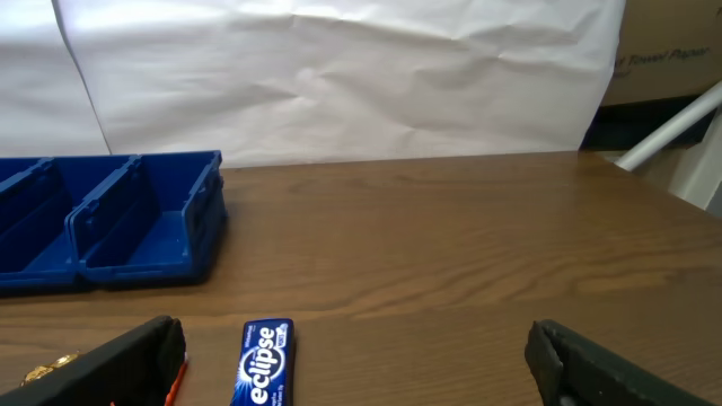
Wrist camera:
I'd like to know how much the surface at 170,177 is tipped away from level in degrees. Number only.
90
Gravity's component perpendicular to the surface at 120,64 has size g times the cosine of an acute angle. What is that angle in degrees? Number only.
89
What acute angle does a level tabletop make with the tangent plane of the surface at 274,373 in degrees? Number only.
5
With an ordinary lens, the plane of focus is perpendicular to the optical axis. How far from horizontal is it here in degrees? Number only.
61
